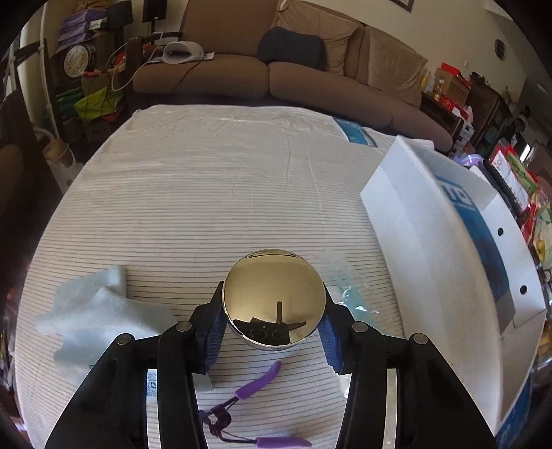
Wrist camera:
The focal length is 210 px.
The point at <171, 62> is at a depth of 62.2 centimetres.
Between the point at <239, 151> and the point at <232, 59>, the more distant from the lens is the point at <232, 59>.
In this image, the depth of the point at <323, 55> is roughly 88.8 centimetres.
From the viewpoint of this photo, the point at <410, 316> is 15.7 centimetres away.
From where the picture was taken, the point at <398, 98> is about 106.8 centimetres away.
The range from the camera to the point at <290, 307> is 8.9 centimetres.
